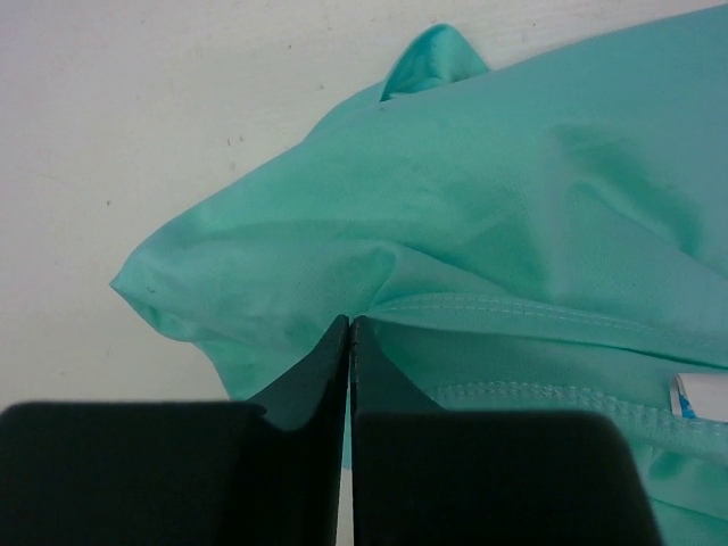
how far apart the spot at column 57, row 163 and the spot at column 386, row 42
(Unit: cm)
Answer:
21.8 centimeters
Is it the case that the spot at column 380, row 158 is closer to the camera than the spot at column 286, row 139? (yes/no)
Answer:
yes
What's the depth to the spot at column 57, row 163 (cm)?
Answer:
27.7 centimeters
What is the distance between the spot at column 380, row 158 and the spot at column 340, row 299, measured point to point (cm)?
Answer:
5.8 centimeters
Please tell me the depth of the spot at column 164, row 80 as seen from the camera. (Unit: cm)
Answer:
25.7 centimeters
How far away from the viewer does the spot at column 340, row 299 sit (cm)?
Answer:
17.7 centimeters
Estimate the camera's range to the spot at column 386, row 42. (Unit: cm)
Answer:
22.9 centimeters
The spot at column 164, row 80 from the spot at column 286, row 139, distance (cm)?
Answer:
8.5 centimeters
